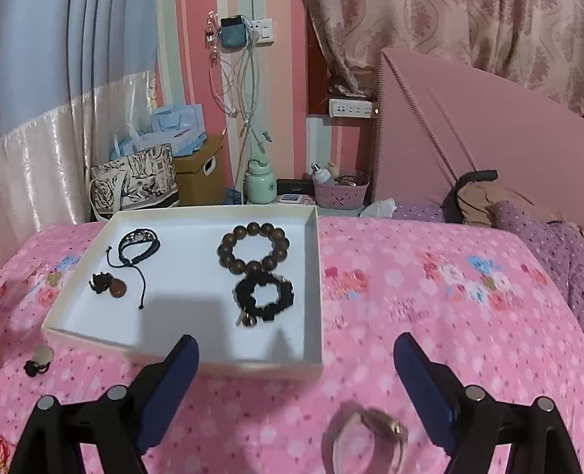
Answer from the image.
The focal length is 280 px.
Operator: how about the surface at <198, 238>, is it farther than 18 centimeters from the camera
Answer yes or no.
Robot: yes
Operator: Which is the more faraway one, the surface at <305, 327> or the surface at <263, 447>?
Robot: the surface at <305, 327>
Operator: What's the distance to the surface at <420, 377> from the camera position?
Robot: around 8.1 centimeters
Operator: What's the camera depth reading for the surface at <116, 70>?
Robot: around 64.8 centimeters
